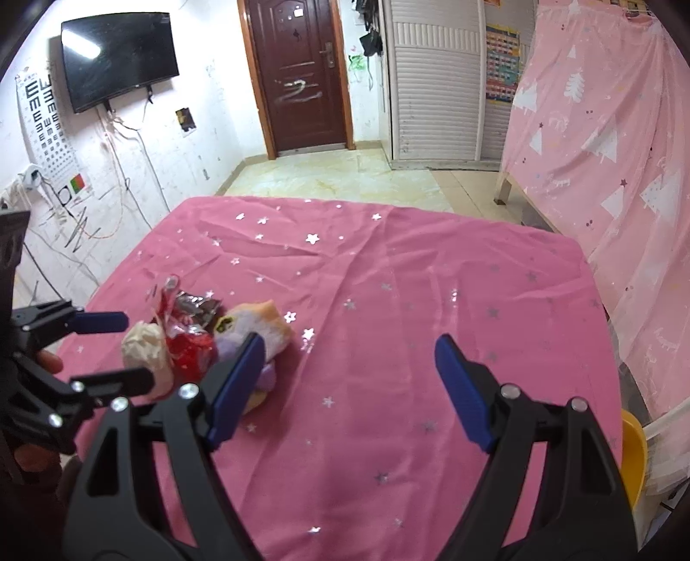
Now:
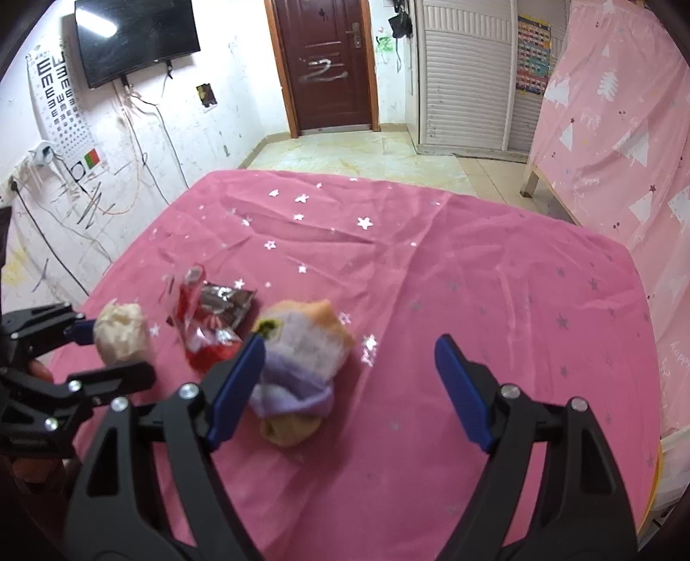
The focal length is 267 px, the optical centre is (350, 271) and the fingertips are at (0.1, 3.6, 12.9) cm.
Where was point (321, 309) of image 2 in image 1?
[266, 306]
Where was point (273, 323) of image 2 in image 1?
[230, 319]
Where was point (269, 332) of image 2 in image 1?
[226, 325]
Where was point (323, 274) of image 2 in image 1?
[276, 283]
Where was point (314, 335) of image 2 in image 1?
[259, 326]
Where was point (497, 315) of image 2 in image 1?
[424, 310]
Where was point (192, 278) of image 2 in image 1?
[170, 286]
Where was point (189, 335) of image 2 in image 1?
[168, 326]
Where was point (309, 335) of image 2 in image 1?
[256, 326]
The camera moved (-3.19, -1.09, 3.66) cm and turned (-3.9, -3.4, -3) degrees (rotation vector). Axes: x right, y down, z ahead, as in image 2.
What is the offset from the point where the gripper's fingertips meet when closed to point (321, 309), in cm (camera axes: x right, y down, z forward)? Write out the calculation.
Match in image 1: (266, 306)
Lens distortion: too large to triangulate
Estimated depth ≈ 14.3 cm
Right of the camera = (x − centre x) × depth ÷ focal length = (321 − 350) × 14.3 ÷ 267 = -1.6 cm
Down from the camera = (y − centre y) × depth ÷ focal length = (309 − 271) × 14.3 ÷ 267 = 2.0 cm
From the fingertips = (right, down, depth) − fingertips = (-1.6, 2.0, 14.3) − (0.1, 3.6, 12.9) = (-1.7, -1.6, 1.4) cm
Between the fingers? no
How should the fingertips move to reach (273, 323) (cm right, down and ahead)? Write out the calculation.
Match in image 1: (230, 319)
Lens distortion: small
Corrected for the turn = (230, 319) rotated by (3.9, 3.4, 3) degrees = (248, 294)
Disparity in y = 294 − 323 = -29 px
Pixels from centre = 294 − 271 = 23 px
Depth = (focal length × move down − pixels from centre × move ahead) ÷ disparity = (267 × (-1.09) − 23 × 3.66) ÷ (-29) = (-291.03 − 84.18) ÷ (-29) = -375.21 ÷ (-29) = 12.9 cm
Right of the camera ≈ -3.9 cm
Down from the camera ≈ 2.6 cm
From the fingertips = (right, down, depth) − fingertips = (-3.9, 2.6, 12.9) − (0.1, 3.6, 12.9) = (-4.0, -1.0, 0.0) cm
Between the fingers? maybe
